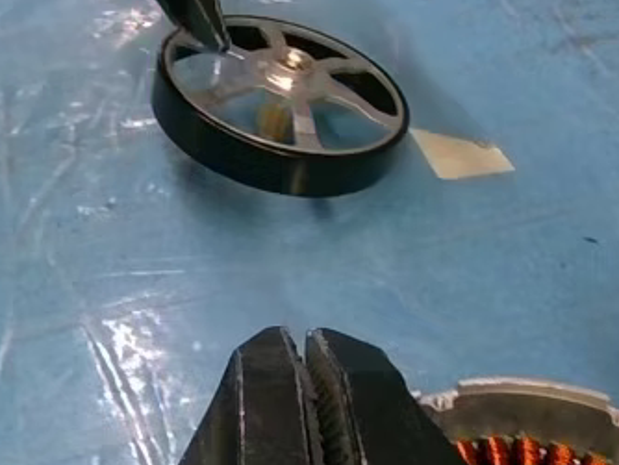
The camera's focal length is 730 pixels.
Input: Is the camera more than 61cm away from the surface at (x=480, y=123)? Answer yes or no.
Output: no
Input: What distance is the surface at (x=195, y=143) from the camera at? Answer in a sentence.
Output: From where the picture was taken, the surface at (x=195, y=143) is about 22cm away.
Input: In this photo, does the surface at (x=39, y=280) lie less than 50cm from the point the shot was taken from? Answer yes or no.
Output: yes
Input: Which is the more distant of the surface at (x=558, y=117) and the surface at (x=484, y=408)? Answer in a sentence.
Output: Of the two, the surface at (x=558, y=117) and the surface at (x=484, y=408), the farther is the surface at (x=558, y=117).
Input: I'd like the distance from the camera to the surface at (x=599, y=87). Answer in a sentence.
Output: From the look of it, the surface at (x=599, y=87) is 29cm from the camera.
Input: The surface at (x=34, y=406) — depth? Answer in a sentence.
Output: Along the camera's viewing axis, the surface at (x=34, y=406) is 19cm out.
